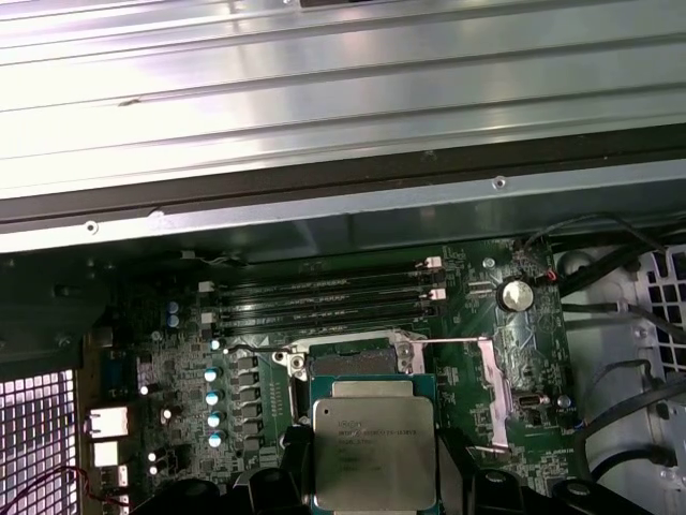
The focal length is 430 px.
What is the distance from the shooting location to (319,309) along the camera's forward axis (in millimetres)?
284

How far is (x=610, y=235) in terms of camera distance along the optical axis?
298mm

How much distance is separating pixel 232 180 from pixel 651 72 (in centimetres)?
34.1

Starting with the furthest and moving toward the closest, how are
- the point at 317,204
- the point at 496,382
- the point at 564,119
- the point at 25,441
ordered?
1. the point at 564,119
2. the point at 496,382
3. the point at 25,441
4. the point at 317,204

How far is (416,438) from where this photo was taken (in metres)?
0.146

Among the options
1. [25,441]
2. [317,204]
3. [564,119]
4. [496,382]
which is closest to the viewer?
[317,204]

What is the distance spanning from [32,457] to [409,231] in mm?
229

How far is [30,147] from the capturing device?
0.331 meters

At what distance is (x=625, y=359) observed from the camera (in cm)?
28.9

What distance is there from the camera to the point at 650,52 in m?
0.318

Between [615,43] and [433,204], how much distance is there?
293mm

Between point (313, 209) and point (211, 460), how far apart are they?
0.214m

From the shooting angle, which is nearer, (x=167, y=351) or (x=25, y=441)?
(x=25, y=441)

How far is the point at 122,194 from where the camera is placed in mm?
143

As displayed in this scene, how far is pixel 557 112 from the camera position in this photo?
0.316 m

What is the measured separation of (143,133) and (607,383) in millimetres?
385

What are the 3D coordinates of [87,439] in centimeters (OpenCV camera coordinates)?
(-15.2, 10.5, 25.1)

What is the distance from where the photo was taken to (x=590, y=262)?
29.8 centimetres

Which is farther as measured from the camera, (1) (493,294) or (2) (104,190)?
(1) (493,294)

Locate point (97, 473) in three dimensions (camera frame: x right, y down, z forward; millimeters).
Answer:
(-149, 128, 256)

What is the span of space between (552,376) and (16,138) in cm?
43.5

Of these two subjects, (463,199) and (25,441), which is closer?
(463,199)

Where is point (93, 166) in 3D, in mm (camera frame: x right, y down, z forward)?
(-193, -75, 327)
